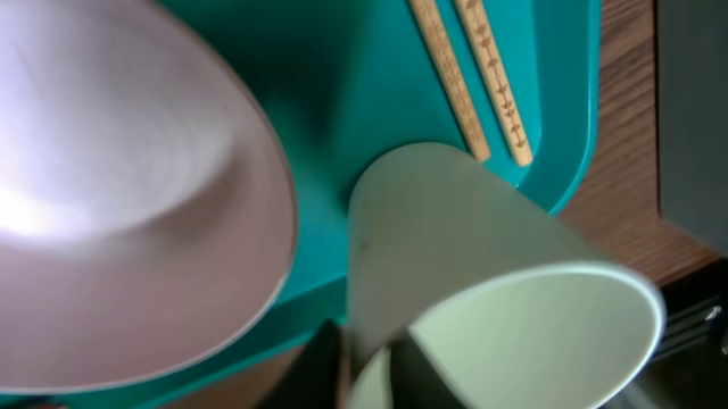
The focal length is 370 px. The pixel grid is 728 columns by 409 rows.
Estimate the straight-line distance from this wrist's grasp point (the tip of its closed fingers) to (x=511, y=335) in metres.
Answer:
0.06

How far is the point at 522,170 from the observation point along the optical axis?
165 millimetres

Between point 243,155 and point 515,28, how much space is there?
10.5cm

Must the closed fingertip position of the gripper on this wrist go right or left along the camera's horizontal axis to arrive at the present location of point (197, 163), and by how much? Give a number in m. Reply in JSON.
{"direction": "left", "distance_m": 0.058}

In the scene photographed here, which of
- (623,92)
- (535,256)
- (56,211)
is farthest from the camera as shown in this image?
(623,92)

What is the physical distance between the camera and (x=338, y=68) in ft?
0.41

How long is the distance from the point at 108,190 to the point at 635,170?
23.5cm

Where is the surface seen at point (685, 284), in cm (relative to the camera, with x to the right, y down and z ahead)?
(22.0, 5.4, 25.1)

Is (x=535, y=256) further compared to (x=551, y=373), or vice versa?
(x=551, y=373)

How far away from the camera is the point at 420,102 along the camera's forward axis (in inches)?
5.38

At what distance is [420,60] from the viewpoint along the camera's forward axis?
0.13m

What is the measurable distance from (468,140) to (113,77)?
0.12 m

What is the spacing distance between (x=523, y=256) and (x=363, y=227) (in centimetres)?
5.5

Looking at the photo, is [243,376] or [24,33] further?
[243,376]

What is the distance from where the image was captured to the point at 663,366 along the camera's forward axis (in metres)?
0.30

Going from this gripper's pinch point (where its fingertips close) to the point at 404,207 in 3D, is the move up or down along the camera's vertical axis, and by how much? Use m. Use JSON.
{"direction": "up", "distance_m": 0.033}

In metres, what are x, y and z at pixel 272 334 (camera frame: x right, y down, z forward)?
(-0.045, 0.063, 0.179)

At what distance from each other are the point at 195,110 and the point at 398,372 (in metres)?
0.10

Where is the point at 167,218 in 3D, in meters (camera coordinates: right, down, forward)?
(-0.075, 0.005, 0.139)

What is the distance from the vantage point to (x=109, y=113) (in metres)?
0.11

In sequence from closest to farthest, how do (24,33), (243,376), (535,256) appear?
(535,256)
(24,33)
(243,376)

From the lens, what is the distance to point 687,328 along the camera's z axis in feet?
0.88

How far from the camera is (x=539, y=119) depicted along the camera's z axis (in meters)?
0.15

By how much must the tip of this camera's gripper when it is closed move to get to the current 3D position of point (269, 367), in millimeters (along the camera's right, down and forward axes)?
(-53, 57, 110)

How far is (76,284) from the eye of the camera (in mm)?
137

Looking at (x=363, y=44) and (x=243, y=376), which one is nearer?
(x=363, y=44)
